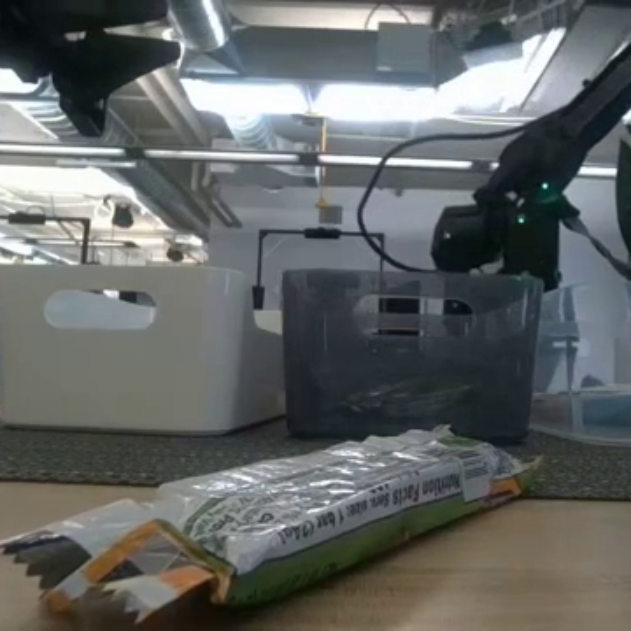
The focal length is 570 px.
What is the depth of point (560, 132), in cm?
57.7
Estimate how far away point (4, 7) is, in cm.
34.6
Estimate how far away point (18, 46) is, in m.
0.37
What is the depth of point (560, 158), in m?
0.56
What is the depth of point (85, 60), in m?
0.40
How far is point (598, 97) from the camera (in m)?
0.56
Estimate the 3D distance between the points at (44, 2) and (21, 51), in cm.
6.0
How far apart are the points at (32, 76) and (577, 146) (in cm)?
47.2
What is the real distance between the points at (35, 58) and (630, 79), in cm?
49.9
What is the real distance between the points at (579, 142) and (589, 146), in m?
0.02
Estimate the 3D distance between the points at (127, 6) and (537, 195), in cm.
40.4
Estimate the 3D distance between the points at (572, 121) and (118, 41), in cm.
41.5
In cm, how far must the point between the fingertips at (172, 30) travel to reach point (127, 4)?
3.3
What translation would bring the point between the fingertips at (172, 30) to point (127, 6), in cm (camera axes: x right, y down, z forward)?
-1.8, -0.1, -2.8
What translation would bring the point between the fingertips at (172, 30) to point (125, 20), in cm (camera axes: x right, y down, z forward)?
-2.0, 0.7, -2.6
